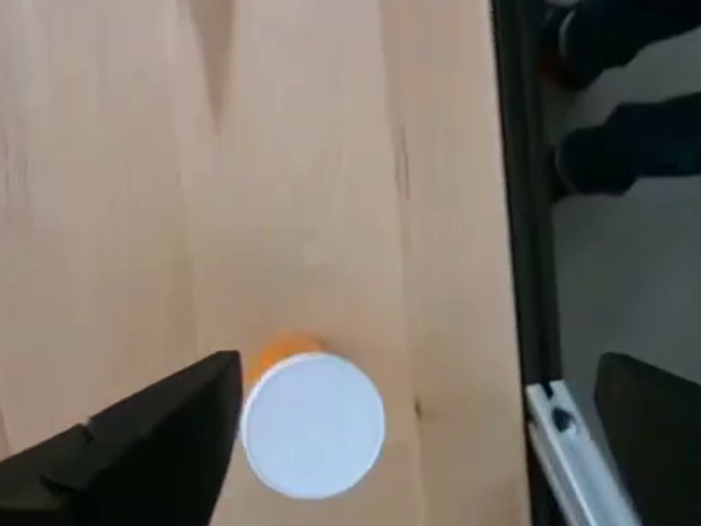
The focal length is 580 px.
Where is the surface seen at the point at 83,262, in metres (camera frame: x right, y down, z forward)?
(-0.106, 0.000, 0.235)

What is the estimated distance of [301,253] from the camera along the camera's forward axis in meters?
0.255

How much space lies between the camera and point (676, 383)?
0.087 meters

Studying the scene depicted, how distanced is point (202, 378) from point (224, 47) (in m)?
0.190

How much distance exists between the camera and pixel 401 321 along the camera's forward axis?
0.872ft

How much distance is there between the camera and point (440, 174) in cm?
26.7

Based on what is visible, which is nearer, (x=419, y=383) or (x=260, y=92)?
(x=260, y=92)

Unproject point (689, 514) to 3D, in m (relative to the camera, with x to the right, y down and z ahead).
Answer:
(0.049, 0.036, 0.079)

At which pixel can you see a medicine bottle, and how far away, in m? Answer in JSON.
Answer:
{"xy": [312, 423], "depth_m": 0.192}

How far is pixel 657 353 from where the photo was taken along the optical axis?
121.3 cm

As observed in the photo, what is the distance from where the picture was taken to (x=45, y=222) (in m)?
0.232

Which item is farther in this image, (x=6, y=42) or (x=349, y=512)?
(x=349, y=512)

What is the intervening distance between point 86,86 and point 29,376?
11.6cm

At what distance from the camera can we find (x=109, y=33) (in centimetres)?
23.5

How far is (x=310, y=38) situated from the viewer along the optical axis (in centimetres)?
25.2

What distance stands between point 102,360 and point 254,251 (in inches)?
2.97

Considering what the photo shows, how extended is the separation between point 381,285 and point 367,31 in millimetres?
112

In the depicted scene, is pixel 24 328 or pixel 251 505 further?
pixel 251 505
